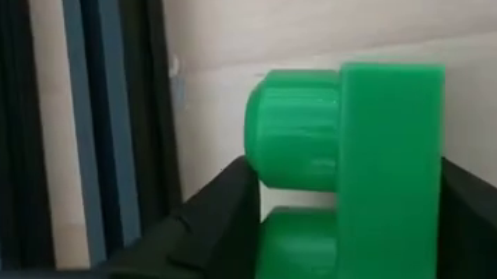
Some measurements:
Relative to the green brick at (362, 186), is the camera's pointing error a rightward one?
No.
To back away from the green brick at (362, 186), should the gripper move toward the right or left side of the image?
Left.
